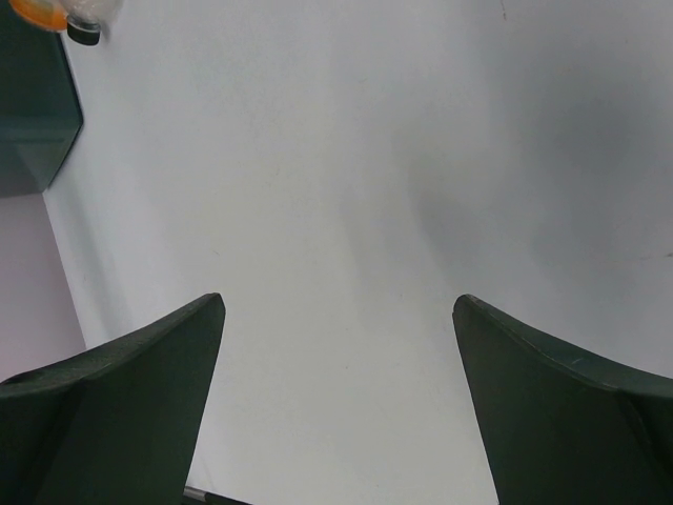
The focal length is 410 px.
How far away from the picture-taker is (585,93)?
0.542 ft

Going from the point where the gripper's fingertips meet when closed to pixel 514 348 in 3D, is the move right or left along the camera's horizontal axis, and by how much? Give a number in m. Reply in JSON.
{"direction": "right", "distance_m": 0.042}

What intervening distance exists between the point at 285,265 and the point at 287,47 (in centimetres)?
15.1

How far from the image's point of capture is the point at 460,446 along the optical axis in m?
0.236

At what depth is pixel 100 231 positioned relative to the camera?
1.889 ft

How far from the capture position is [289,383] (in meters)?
0.335

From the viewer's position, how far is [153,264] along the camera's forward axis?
473 mm

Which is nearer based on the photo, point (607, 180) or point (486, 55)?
point (607, 180)

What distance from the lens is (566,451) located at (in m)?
0.075

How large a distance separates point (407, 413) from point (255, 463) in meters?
0.215

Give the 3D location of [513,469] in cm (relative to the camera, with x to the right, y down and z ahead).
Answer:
(4.2, 5.2, 9.9)

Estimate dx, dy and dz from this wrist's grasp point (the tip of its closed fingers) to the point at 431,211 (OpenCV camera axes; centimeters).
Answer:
(5.0, -4.0, 7.2)

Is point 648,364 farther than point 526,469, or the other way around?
point 648,364

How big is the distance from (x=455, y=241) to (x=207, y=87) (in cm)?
24.9

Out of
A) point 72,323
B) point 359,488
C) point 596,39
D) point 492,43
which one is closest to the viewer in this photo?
point 596,39

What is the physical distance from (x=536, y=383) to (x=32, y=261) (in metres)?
0.886

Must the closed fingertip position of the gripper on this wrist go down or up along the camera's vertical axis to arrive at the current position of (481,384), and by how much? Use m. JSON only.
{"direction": "down", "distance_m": 0.021}

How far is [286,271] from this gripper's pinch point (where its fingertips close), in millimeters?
168

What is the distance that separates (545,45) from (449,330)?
0.144 metres

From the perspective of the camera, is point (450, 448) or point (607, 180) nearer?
point (607, 180)

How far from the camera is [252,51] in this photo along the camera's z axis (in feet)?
0.964

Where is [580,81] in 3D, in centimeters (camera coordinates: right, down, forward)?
(9.8, -7.1, 16.6)

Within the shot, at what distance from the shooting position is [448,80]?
20.2 cm

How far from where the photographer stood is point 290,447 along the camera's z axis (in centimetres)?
35.2

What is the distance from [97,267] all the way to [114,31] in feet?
1.097

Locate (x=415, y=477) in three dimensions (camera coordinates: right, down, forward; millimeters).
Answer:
(48, 143, 262)

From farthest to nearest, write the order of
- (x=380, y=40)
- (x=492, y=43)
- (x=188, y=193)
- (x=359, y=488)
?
(x=188, y=193), (x=359, y=488), (x=380, y=40), (x=492, y=43)
